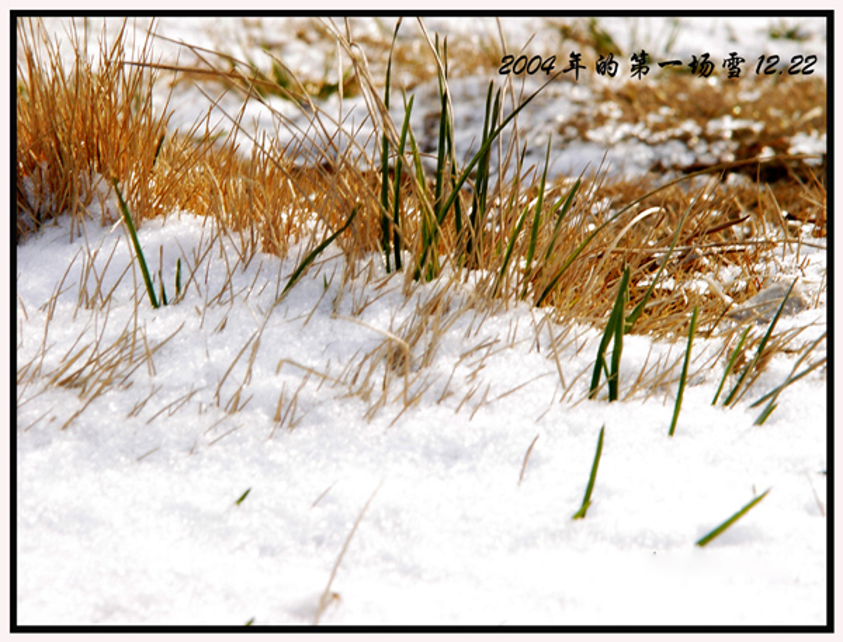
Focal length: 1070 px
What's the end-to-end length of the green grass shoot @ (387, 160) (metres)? Best guess, 0.150 metres.
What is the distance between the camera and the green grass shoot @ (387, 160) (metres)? Around 0.633 metres.
